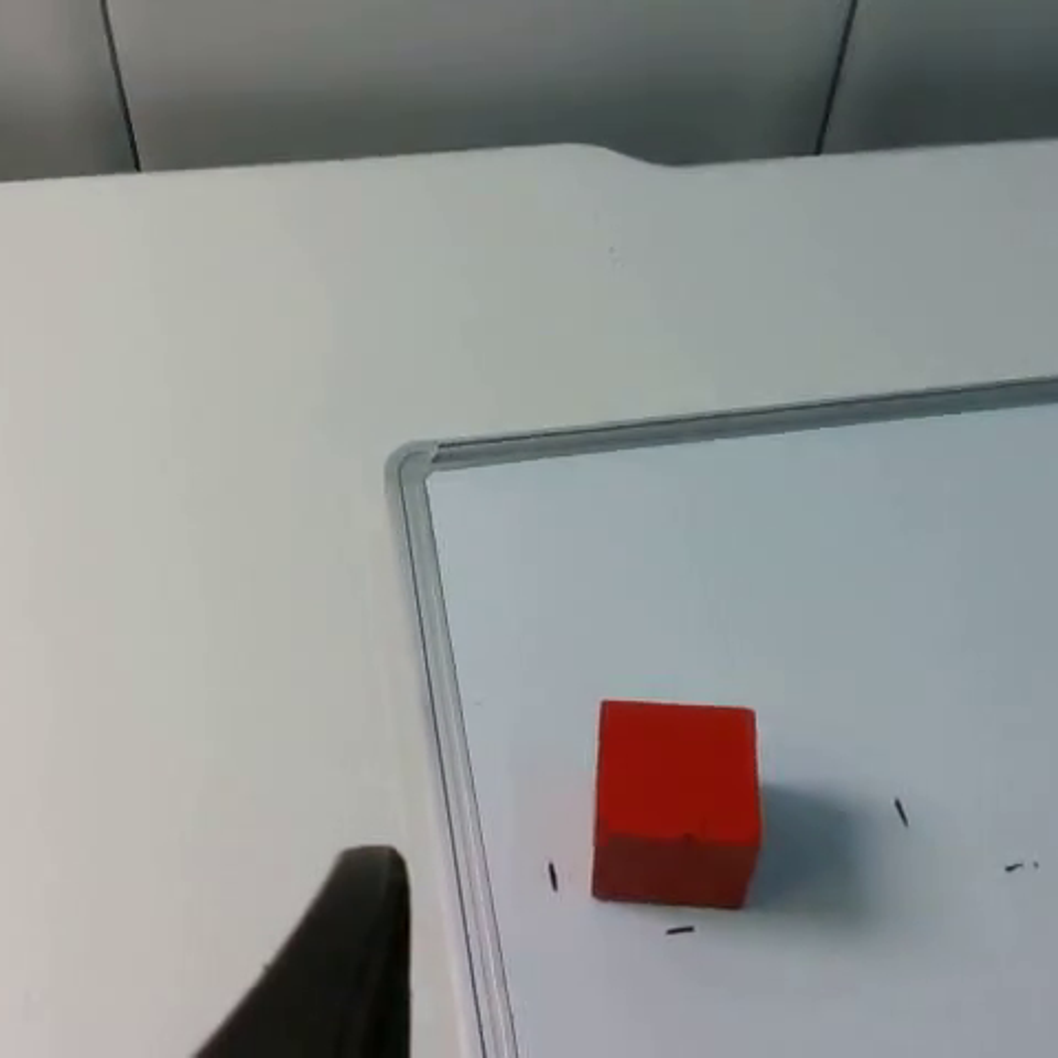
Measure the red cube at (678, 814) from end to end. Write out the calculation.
Actual size ≈ 6.6 cm
Endpoints: (673, 905), (684, 707)
Apparent size = √((684 - 673)² + (905 - 707)²) = 198 px
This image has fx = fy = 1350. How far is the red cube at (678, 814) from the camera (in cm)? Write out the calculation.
Distance from the camera = focal length · actual size / apparent size = 1350 · 6.6 / 198 = 45.0 cm
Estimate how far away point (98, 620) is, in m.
0.530
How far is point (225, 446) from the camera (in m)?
0.591
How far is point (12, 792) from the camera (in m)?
0.481
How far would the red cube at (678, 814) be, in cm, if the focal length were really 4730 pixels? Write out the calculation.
Distance from the camera = focal length · actual size / apparent size = 4730 · 6.6 / 198 = 157.7 cm
